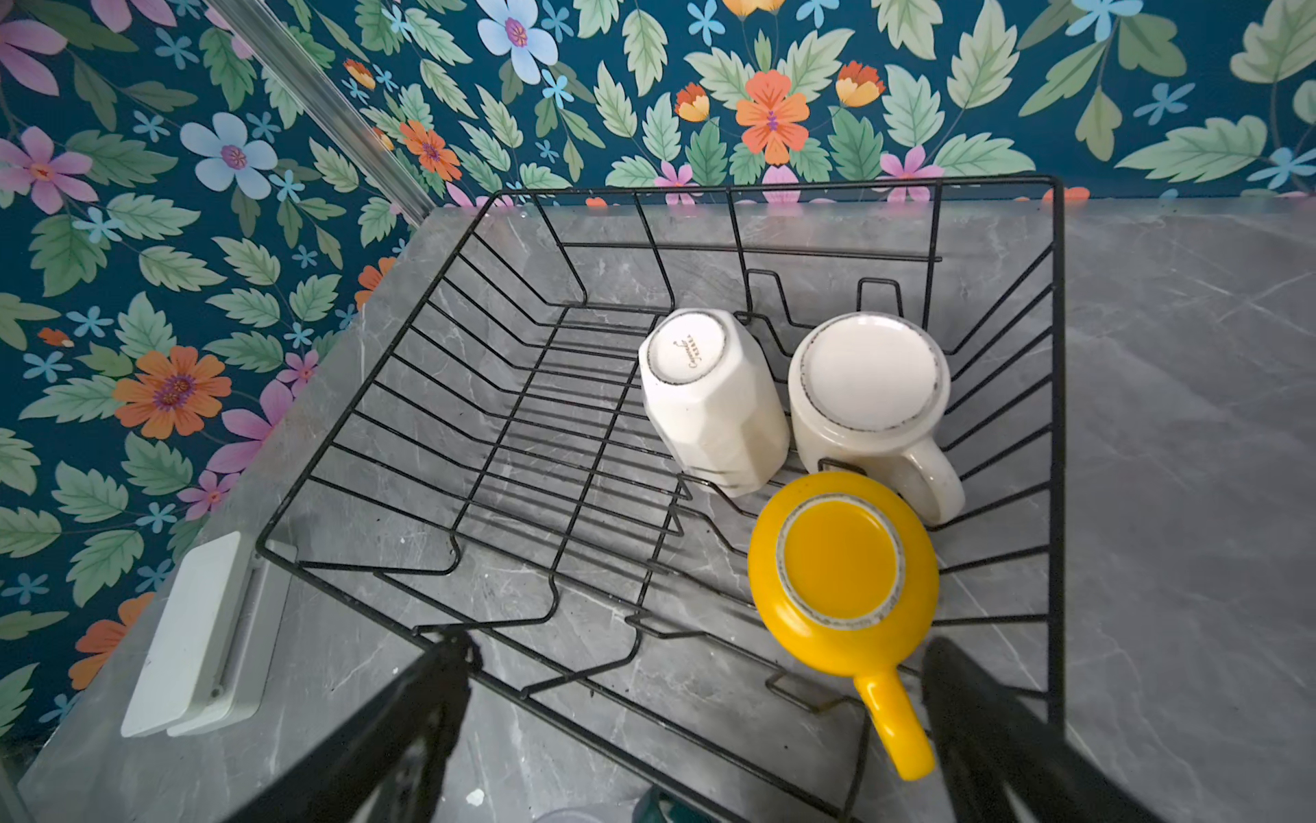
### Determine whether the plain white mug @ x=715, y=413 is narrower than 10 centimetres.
yes

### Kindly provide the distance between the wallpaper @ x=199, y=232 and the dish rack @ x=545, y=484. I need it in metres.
around 0.545 metres

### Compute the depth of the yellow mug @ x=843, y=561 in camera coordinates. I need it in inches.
around 7.5 inches

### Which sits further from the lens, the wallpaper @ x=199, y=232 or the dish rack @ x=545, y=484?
the wallpaper

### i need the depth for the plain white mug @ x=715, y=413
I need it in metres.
around 0.243 metres

